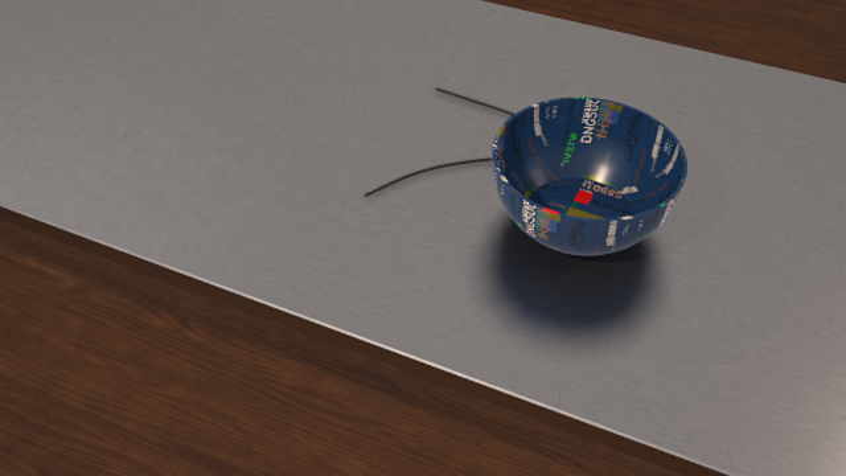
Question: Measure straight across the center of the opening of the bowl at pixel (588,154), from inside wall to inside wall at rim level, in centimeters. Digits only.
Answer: 20.1

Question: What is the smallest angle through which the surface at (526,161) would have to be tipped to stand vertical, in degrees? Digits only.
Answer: 32

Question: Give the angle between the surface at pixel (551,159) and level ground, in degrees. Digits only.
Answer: 53

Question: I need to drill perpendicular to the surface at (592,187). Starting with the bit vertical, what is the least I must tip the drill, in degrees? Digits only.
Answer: 2

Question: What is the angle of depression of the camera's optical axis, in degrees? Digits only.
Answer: 45

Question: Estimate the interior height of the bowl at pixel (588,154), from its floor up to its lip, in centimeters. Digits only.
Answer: 8.9

